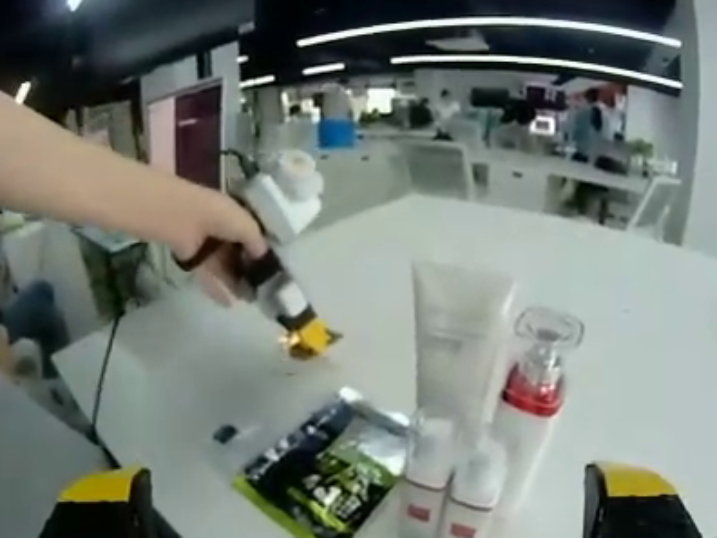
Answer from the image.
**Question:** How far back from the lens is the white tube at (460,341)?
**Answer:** 21.7 cm.

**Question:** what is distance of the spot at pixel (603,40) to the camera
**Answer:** 339.0 cm.

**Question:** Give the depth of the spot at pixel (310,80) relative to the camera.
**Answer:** 485.9 cm.

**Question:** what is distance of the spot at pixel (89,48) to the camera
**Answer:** 70.9 cm.

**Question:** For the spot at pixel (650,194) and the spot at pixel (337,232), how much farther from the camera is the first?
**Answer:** 42.5 cm.

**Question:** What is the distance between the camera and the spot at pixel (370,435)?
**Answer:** 32.6 cm.

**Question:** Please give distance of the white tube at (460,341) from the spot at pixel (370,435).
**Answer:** 16.2 cm.

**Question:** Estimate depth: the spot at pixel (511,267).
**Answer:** 69.5 cm.

